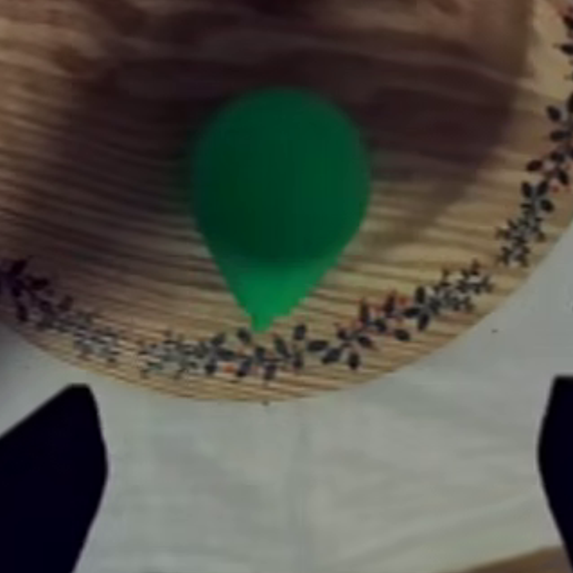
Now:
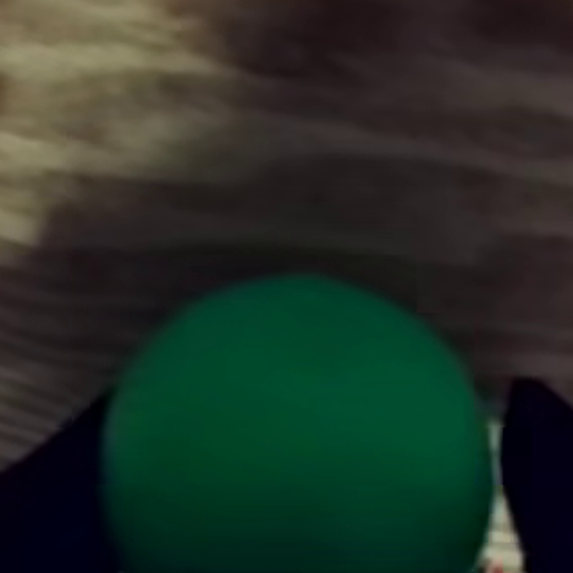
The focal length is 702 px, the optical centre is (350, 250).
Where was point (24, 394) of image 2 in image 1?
[127, 191]
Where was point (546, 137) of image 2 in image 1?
[394, 40]
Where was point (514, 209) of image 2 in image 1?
[382, 74]
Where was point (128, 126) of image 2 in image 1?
[204, 37]
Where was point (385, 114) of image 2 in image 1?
[321, 31]
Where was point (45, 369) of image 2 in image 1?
[143, 172]
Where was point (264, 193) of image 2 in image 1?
[267, 68]
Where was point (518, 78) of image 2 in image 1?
[379, 13]
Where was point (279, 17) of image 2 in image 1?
out of view
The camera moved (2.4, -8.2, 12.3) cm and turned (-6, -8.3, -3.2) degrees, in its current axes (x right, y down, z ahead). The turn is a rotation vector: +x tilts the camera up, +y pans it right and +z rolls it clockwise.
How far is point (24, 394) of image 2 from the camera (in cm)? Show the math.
Match in image 1: (127, 191)
Lens distortion: too large to triangulate
Estimated depth ≈ 13.2 cm
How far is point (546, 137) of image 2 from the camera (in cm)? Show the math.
Match in image 1: (394, 40)
Lens distortion: too large to triangulate
Estimated depth ≈ 11.2 cm
